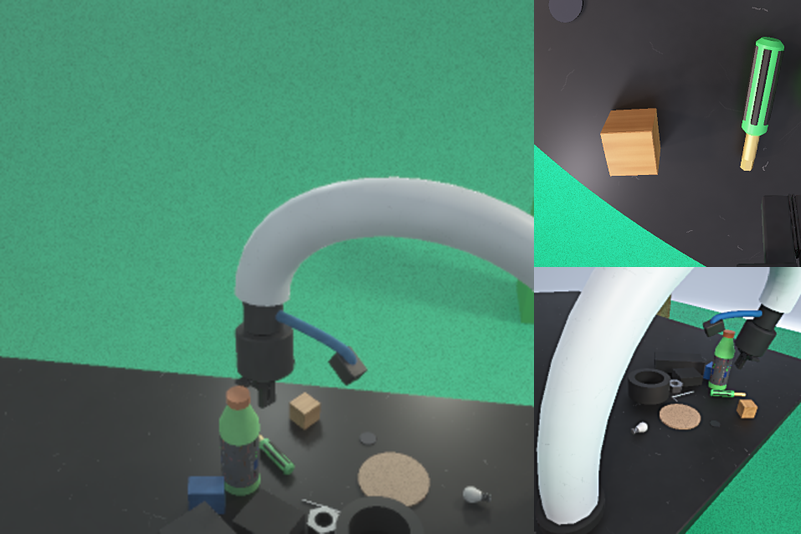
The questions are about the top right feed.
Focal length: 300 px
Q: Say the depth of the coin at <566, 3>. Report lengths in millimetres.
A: 172 mm
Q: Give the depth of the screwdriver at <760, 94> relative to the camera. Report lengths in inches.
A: 7.0 in
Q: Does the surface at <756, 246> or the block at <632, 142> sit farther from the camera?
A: the surface at <756, 246>
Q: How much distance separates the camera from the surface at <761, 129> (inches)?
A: 7.5 in
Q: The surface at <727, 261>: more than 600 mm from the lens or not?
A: no
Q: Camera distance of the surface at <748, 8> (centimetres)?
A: 17.0 cm
